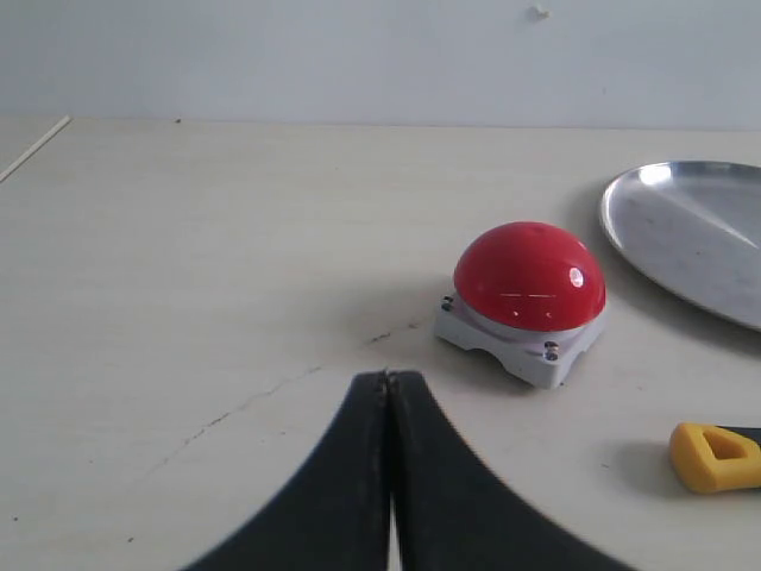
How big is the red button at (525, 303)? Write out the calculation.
Physical size ≈ 8.7 cm
Endpoints: (497, 359), (563, 229)
Size in the image = √((563 − 497)² + (359 − 229)²) = 146 px
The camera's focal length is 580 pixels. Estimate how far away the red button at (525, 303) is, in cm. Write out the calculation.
Depth = focal length × physical size / size in the image = 580 × 8.7 / 146 = 34.6 cm
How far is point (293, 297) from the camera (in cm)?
42.7
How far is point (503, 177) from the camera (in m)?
0.58
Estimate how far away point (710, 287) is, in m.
0.43
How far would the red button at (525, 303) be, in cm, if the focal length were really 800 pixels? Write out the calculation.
Depth = focal length × physical size / size in the image = 800 × 8.7 / 146 = 47.7 cm
